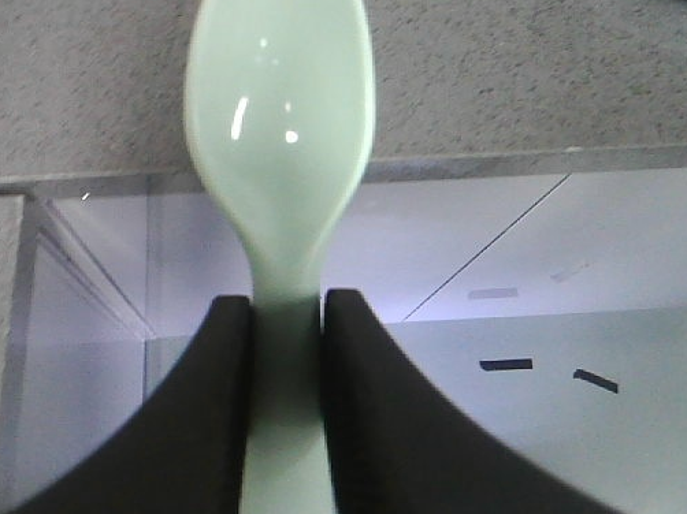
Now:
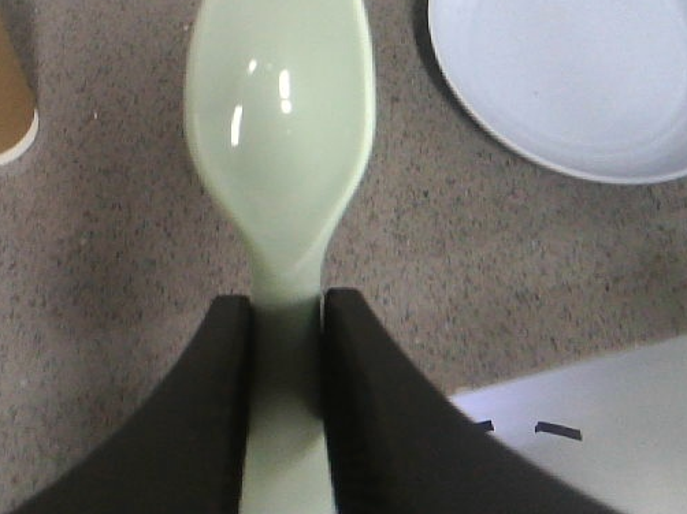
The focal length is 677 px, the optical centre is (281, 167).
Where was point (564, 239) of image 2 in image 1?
[684, 61]
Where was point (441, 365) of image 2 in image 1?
[562, 135]
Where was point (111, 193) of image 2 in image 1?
out of view
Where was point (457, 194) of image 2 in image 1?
[593, 13]
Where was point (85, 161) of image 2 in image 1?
out of view
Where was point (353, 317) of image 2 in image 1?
on the gripper
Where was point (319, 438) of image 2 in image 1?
moved
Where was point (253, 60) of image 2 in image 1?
moved
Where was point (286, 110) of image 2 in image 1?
moved
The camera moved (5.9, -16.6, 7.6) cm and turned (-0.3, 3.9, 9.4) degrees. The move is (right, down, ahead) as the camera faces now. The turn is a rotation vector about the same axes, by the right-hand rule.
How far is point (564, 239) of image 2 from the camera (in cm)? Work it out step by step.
Match in image 1: (684, 61)
Lens distortion: small
With the camera's turn undone = (684, 61) rotated by (0.3, -3.9, -9.4) degrees = (603, 3)
Parallax in y = 3 − 239 = -236 px
Pixels from centre = 3 − 167 = -164 px
Depth = (focal length × move down − pixels from centre × move ahead) ÷ parallax = (677 × (-16.6) − (-164) × 7.6) ÷ (-236) = (-11238.2 − (-1246.4)) ÷ (-236) = -9991.8 ÷ (-236) = 42.3 cm
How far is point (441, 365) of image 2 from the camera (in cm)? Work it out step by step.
Match in image 1: (562, 135)
Lens distortion: small
With the camera's turn undone = (562, 135) rotated by (0.3, -3.9, -9.4) degrees = (501, 92)
Parallax in y = 92 − 365 = -273 px
Pixels from centre = 92 − 167 = -75 px
Depth = (focal length × move down − pixels from centre × move ahead) ÷ parallax = (677 × (-16.6) − (-75) × 7.6) ÷ (-273) = (-11238.2 − (-570)) ÷ (-273) = -10668.2 ÷ (-273) = 39.1 cm
